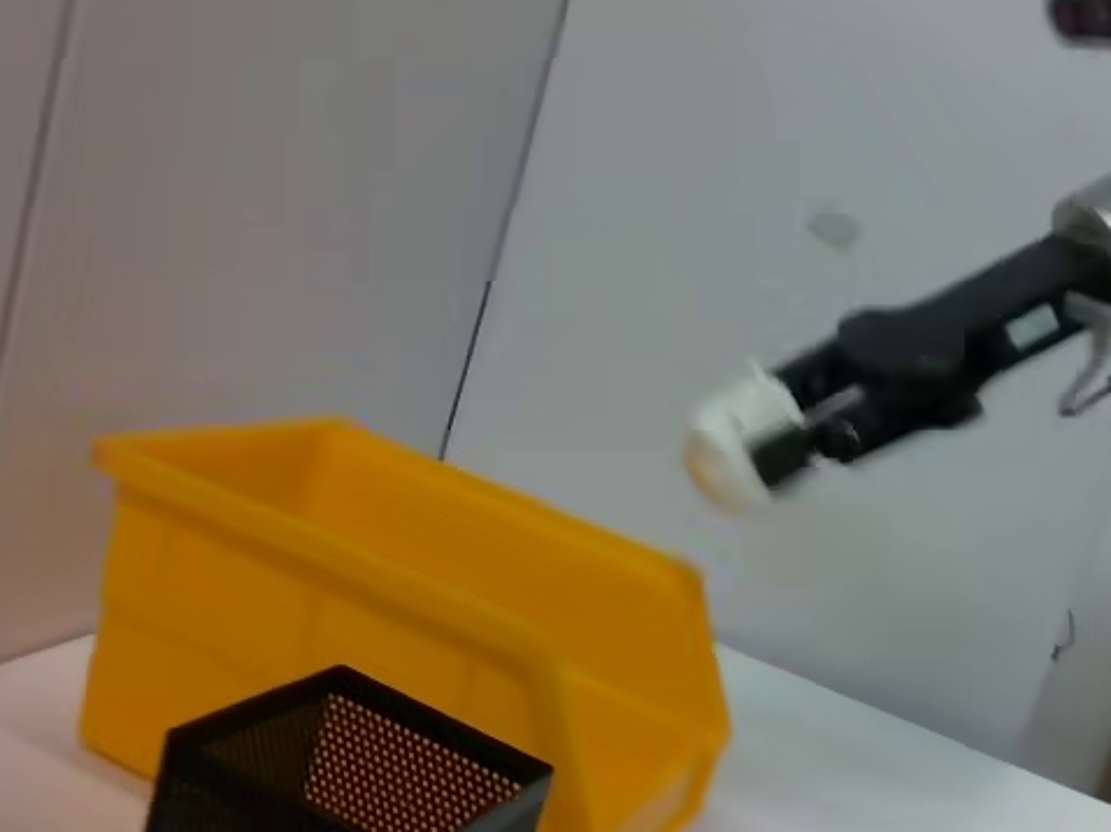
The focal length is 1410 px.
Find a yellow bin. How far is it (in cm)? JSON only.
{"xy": [282, 549], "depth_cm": 48.0}
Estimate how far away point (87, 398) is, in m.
0.574
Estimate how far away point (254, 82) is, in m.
0.595
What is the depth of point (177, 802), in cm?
33.6
